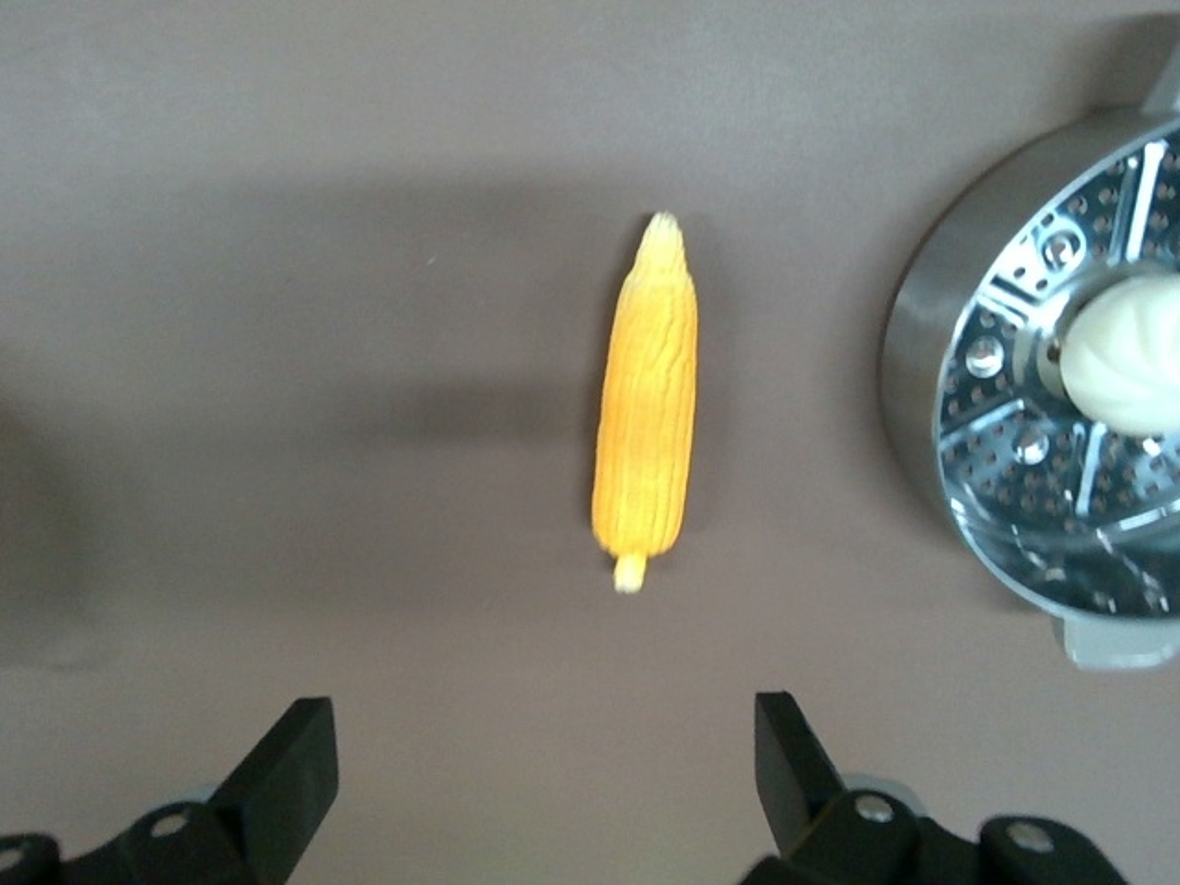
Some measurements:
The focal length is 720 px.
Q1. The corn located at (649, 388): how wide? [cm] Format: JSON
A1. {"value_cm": 4.7}

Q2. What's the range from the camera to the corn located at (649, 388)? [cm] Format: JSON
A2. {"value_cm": 35.2}

